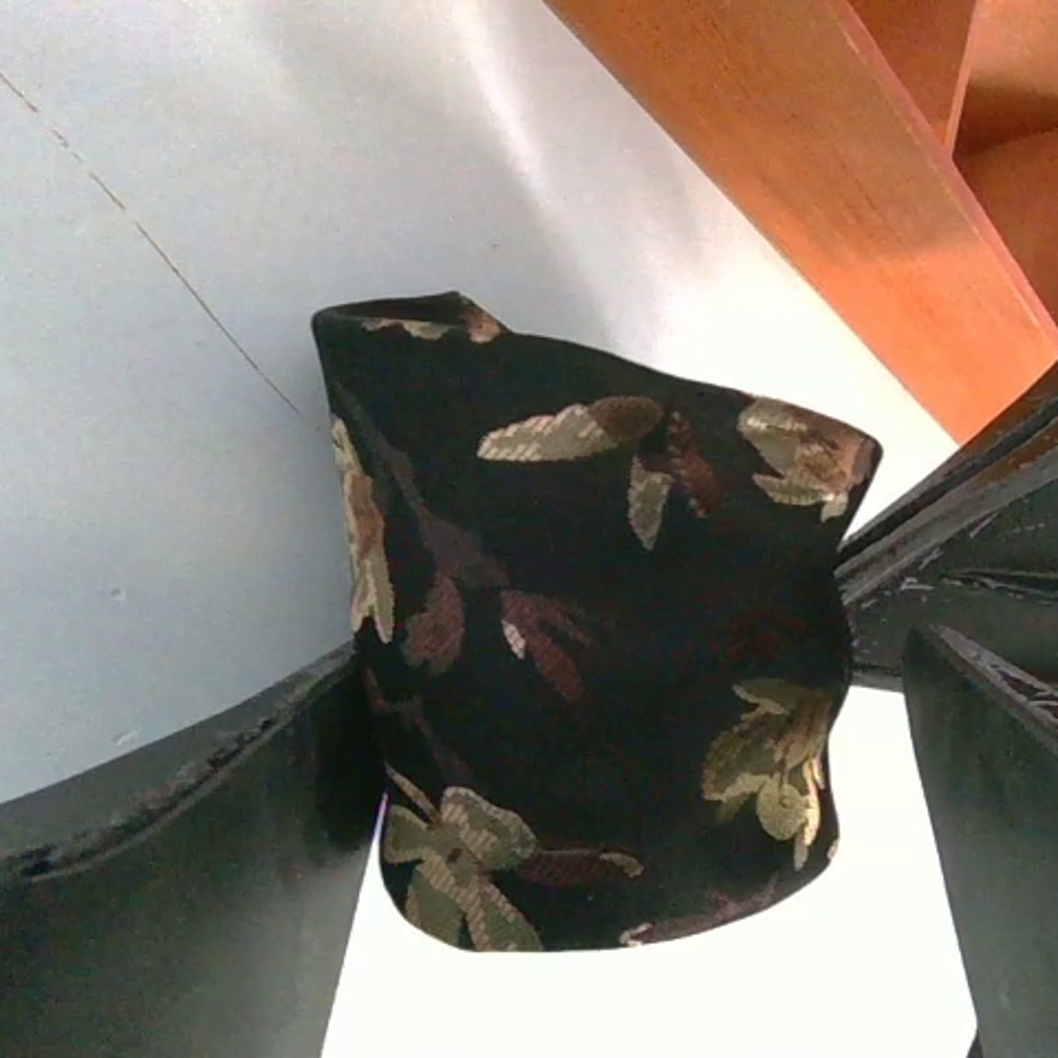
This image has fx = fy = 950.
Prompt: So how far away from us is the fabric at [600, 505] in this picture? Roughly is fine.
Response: 12 cm

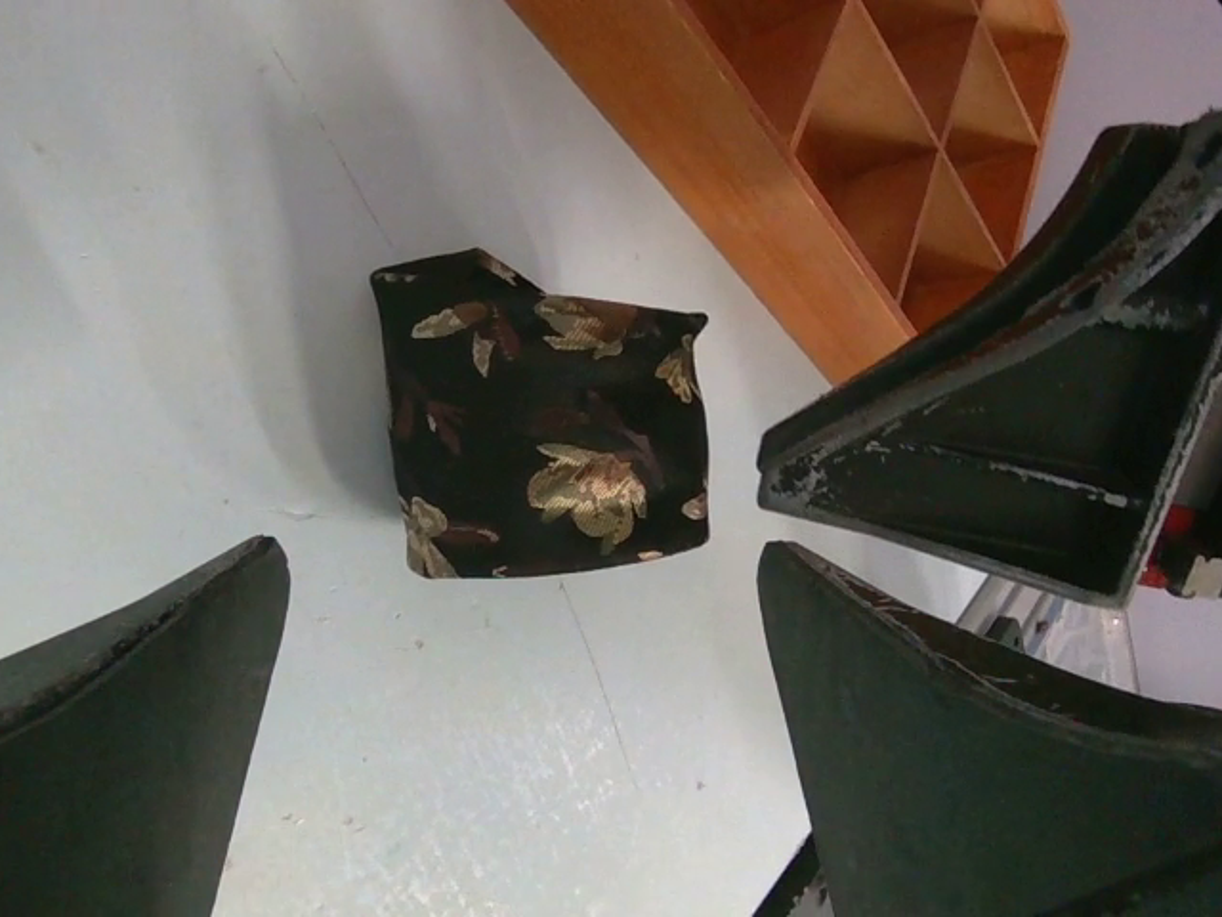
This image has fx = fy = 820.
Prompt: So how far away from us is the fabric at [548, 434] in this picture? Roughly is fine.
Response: 19 cm

